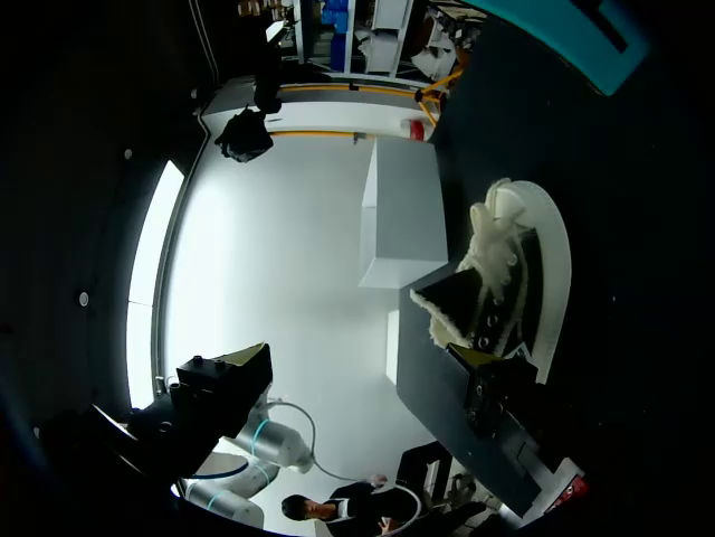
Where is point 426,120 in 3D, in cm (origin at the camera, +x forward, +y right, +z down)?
(191.5, 65.2, -141.1)

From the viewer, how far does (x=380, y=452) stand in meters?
1.375

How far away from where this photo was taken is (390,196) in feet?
1.448

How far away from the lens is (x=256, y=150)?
1.277 m

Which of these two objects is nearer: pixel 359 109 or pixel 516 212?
pixel 516 212

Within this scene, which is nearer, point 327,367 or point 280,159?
point 327,367

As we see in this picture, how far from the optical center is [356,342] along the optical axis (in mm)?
1579

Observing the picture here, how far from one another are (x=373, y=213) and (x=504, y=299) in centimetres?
68.1

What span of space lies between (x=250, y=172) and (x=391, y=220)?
6.213 feet

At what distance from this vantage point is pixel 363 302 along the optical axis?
164.5cm

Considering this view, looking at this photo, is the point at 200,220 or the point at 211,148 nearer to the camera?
the point at 200,220

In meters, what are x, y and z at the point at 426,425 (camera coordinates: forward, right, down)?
(0.426, 0.151, 0.359)

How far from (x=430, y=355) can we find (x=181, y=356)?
6.455 ft

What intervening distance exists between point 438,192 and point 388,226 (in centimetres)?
14.1

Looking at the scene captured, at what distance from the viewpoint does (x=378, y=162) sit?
0.457 m

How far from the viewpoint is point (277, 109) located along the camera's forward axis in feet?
5.342

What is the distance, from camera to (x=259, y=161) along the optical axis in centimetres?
186.5

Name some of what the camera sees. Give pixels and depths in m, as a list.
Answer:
- shoe (496, 258): 0.170 m
